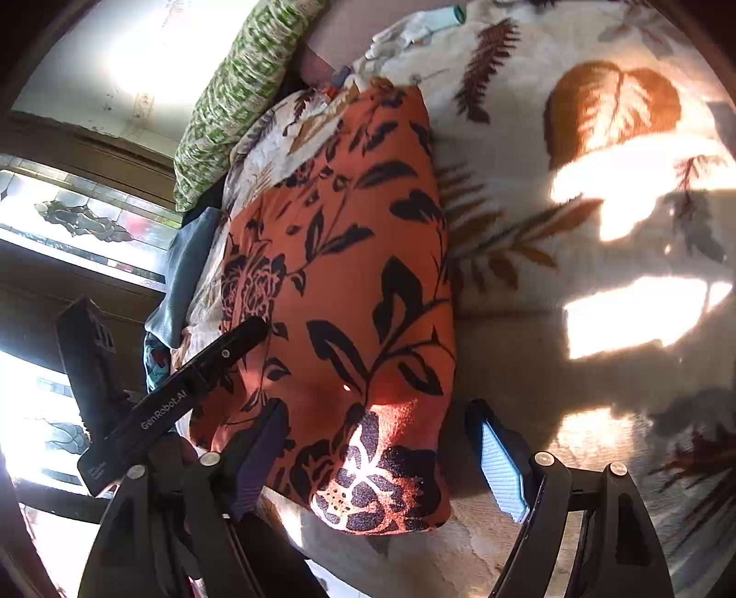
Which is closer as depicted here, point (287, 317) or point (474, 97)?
point (287, 317)

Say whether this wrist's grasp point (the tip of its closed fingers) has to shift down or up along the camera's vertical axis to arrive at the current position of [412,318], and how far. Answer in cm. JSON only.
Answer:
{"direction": "up", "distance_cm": 3.9}

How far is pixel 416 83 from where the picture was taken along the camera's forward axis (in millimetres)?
225

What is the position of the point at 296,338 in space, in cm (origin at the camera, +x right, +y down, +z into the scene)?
(-3.9, 0.7, 13.9)

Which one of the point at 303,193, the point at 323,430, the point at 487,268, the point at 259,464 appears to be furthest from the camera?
the point at 303,193

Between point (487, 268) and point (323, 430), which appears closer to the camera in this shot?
point (323, 430)

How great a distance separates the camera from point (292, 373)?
0.442ft

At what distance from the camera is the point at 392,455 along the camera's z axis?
9.3 centimetres

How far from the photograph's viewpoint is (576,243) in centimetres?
10.9

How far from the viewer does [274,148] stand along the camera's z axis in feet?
1.435

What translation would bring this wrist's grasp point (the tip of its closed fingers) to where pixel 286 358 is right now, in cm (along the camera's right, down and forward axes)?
(-4.6, -1.9, 1.2)

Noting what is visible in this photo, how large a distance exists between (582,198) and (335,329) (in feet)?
0.479

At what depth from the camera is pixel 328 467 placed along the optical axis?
0.108 meters

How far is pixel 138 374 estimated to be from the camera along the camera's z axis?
2.714 feet

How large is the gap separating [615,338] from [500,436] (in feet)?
0.228

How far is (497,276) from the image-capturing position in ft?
0.438

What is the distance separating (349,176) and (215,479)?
0.158 metres

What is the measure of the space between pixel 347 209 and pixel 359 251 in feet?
0.101

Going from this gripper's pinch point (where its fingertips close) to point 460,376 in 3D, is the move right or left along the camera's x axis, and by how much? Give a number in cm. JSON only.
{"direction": "right", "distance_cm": 4.1}

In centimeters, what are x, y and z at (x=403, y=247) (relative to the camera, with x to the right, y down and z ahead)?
(1.3, -3.2, 11.7)

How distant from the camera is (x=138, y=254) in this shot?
2.779ft

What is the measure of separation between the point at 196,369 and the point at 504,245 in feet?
0.632

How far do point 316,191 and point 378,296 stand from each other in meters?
0.110

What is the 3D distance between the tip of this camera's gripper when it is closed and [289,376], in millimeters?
45

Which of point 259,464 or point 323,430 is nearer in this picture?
point 259,464

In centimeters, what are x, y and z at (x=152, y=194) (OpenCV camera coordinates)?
(-96.8, -57.0, 85.9)

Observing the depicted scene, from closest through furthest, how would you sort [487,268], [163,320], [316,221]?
[487,268], [316,221], [163,320]
